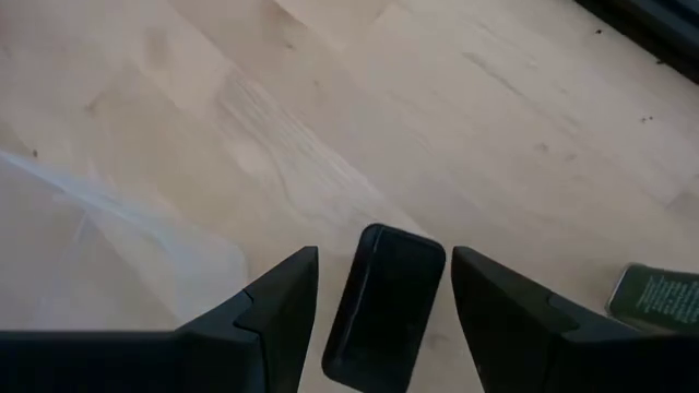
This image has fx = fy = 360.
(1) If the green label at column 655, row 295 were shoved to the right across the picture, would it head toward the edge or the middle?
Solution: The edge.
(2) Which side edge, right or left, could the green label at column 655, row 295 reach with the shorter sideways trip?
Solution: Right.
